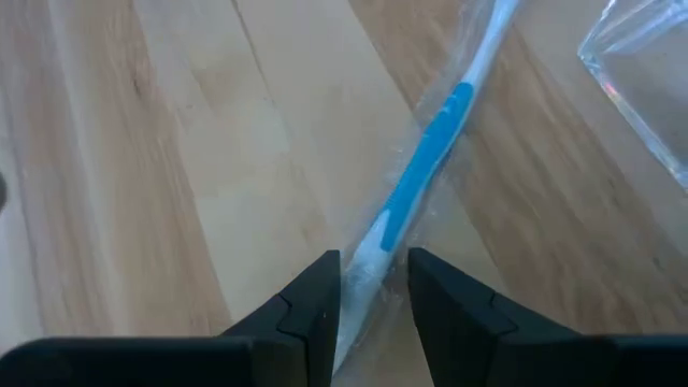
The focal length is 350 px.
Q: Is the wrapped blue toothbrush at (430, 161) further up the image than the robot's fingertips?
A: yes
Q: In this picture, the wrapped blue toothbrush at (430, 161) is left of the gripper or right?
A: right
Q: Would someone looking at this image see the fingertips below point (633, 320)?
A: no
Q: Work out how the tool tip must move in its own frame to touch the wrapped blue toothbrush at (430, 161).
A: 0.017 m to the right / 0.028 m up / 0.013 m forward
